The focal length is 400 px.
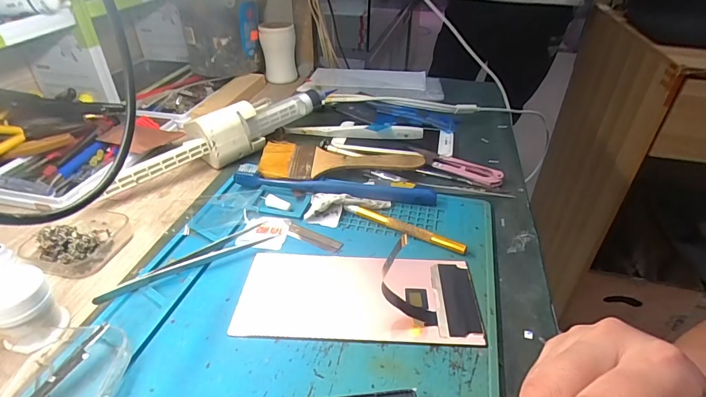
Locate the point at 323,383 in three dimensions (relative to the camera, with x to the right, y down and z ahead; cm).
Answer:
(-1.7, 10.4, 22.4)

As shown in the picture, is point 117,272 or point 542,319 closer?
point 542,319

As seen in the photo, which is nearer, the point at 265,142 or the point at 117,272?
the point at 117,272

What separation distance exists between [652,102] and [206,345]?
0.79 meters

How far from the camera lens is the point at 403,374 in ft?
0.75

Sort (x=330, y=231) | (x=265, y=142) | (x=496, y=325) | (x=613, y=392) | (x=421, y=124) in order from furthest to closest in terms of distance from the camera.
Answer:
(x=421, y=124), (x=265, y=142), (x=330, y=231), (x=496, y=325), (x=613, y=392)

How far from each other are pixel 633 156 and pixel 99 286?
0.84m

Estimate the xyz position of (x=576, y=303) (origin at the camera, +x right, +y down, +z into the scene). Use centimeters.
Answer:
(56.7, 26.7, 100.9)

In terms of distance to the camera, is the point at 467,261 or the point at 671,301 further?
the point at 671,301

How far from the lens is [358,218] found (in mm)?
342

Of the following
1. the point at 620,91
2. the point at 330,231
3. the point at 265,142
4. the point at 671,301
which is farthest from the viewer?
the point at 671,301

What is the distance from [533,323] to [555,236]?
93.3cm

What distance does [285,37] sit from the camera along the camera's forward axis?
23.05 inches

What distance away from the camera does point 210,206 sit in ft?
1.14

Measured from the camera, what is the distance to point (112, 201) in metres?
0.37

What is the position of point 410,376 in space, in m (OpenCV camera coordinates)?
(0.033, 0.102, 0.228)

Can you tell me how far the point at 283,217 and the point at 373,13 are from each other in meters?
0.99

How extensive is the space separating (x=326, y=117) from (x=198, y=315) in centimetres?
30.6

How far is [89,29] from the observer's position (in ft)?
1.51

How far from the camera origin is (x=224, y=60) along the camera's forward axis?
58.7 centimetres

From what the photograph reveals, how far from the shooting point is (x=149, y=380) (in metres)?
0.22

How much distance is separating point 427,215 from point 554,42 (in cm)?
109.4

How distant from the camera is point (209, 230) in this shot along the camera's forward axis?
0.32m
